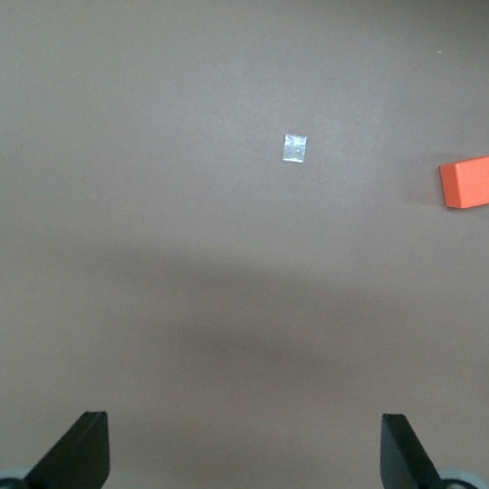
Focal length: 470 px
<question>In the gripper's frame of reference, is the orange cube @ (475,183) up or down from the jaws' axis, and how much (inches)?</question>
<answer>4.0 in up</answer>
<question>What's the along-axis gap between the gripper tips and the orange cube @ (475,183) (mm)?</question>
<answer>337 mm</answer>
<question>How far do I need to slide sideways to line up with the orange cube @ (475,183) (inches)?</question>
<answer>8.8 in right</answer>
